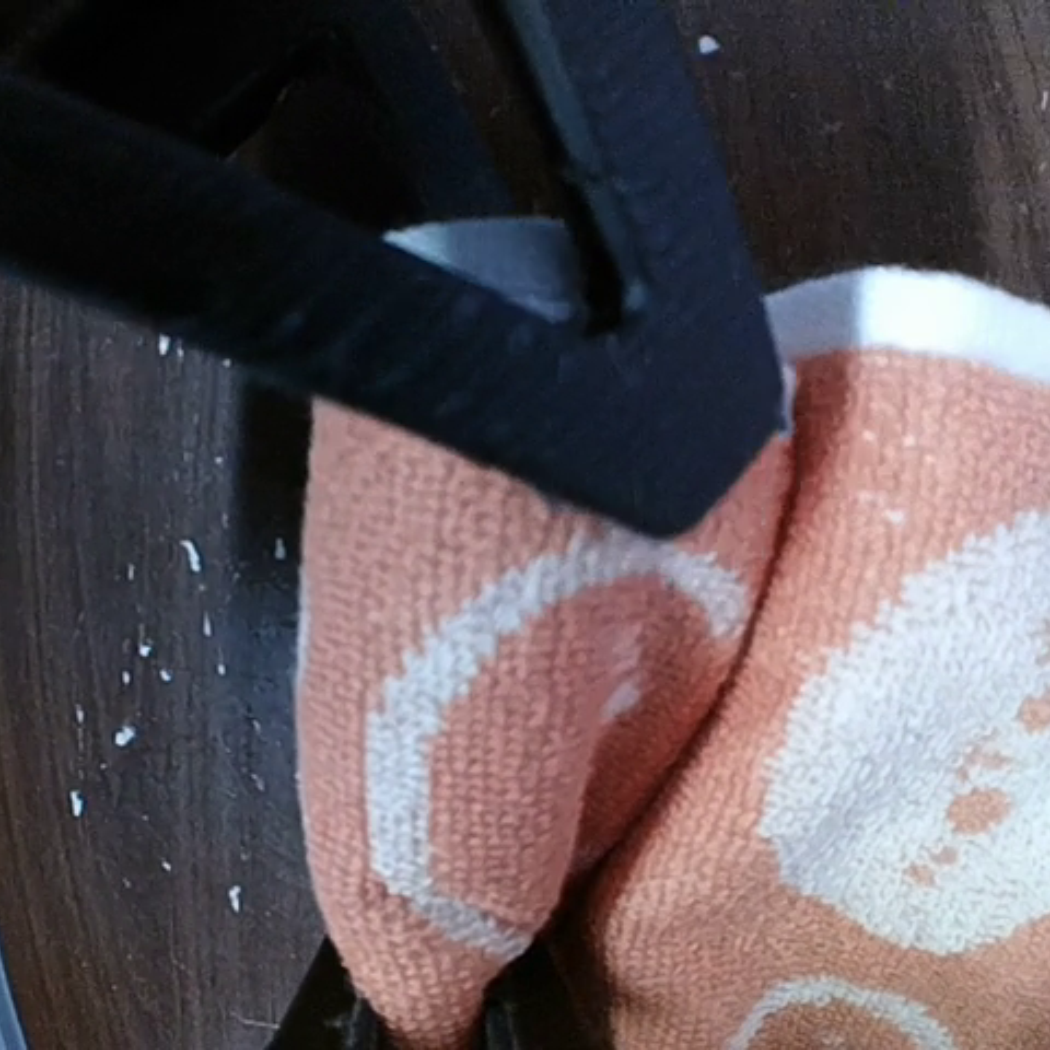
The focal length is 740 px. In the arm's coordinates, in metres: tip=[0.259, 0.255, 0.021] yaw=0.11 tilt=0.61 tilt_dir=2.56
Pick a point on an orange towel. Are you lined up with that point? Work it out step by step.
Orange towel: pixel (788, 749)
Where the gripper would land if it went straight down: (479, 872)
Error right in the image ≈ 0.044 m
Error up in the image ≈ 0.031 m
Image right, in the arm's axes = (cos(yaw), sin(yaw)) = (cos(0.11), sin(0.11)) = (0.994, 0.110)
Image up, in the arm's axes = (-sin(yaw), cos(yaw)) = (-0.110, 0.994)
Move = error right × image right + error up × image up = 0.044 × (0.994, 0.110) + 0.031 × (-0.110, 0.994) = (0.040, 0.036) m
Goal = tip + move = (0.259, 0.255) + (0.040, 0.036) = (0.299, 0.291) m
Length of the move = √(0.040² + 0.036²) = 0.054 m
Lined up (within 0.02 m)? 0.054 ≥ 0.02, so no
